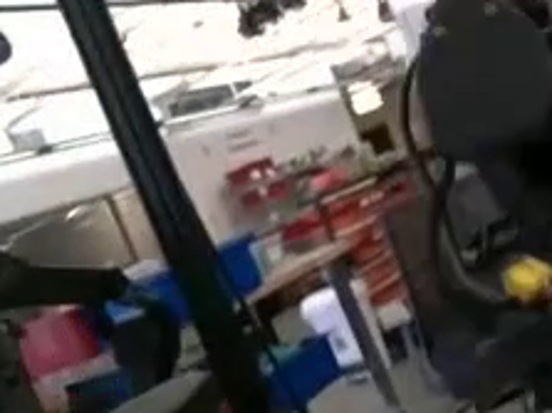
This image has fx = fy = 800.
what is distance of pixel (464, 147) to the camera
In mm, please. 337 millimeters.
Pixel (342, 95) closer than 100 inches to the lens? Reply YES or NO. NO.
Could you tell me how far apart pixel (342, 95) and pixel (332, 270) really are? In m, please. 1.614 meters.
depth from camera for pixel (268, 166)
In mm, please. 4867 millimeters.
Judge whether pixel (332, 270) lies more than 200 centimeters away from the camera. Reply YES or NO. YES.
